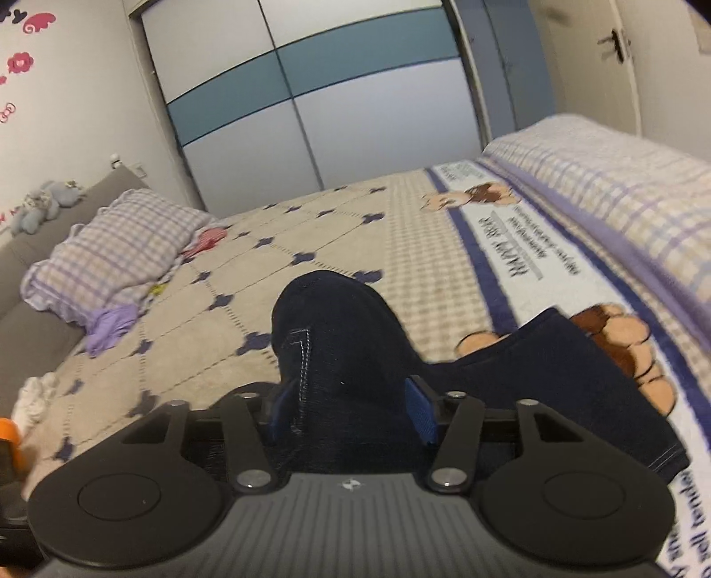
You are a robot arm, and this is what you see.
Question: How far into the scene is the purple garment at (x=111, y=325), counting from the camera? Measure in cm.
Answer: 65.7 cm.

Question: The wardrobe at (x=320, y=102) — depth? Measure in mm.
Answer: 1403 mm.

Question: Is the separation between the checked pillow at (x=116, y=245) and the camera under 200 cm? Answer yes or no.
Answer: Yes.

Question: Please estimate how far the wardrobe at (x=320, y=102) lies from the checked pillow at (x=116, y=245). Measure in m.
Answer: 1.147 m.

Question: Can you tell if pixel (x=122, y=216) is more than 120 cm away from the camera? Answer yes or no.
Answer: No.

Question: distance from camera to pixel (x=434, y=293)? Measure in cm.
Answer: 44.9 cm.

